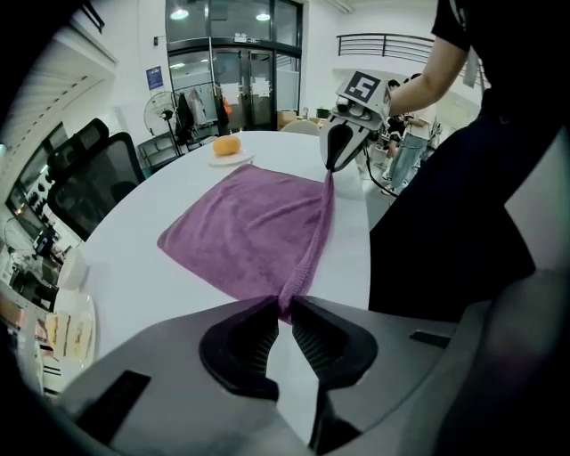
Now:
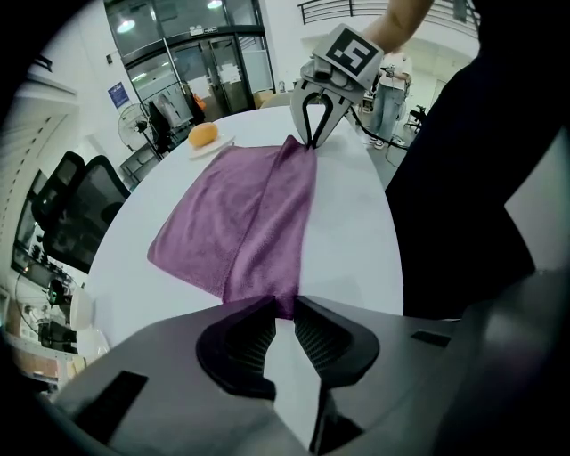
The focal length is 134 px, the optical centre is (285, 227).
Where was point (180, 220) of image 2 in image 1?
[194, 218]
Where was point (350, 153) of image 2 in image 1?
[349, 194]
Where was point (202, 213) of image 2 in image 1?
[216, 218]
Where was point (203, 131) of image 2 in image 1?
[227, 142]
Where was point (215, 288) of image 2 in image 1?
[218, 282]
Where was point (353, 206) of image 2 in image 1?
[339, 239]
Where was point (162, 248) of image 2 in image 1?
[173, 238]
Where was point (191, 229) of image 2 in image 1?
[204, 229]
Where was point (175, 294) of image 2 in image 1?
[179, 279]
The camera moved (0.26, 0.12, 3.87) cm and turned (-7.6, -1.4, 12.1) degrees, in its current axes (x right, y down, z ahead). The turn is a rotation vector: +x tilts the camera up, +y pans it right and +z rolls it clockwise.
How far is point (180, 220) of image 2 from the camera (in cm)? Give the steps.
In image 1: (194, 218)
Lens distortion: too large to triangulate
Depth ~ 17.5 cm
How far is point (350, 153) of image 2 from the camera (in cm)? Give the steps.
In image 1: (349, 194)
Lens distortion: too large to triangulate
Depth ~ 21.4 cm
